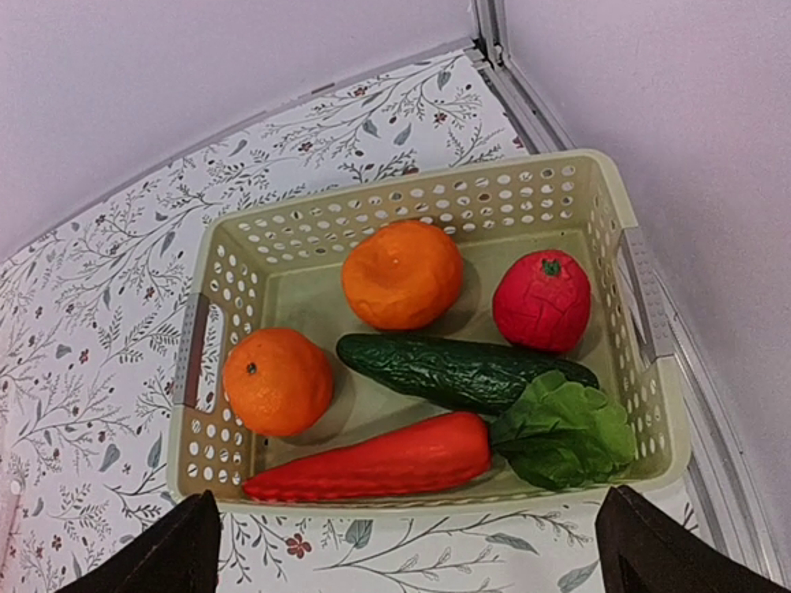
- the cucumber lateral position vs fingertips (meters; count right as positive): +0.044
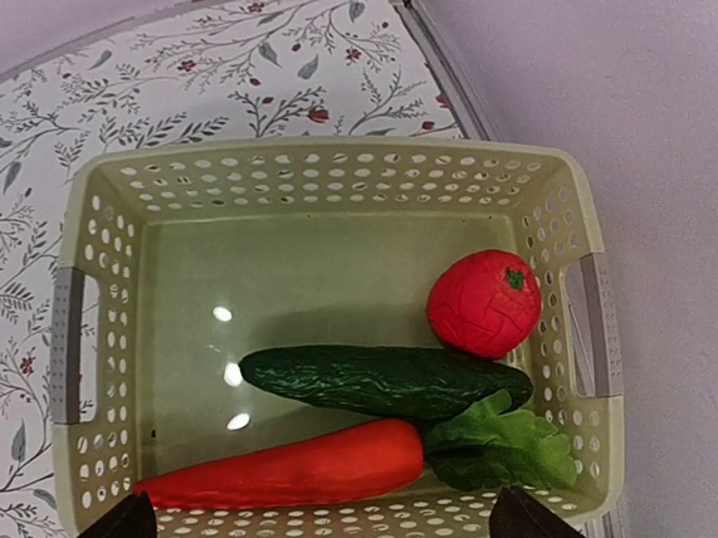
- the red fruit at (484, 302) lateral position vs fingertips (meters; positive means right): +0.087
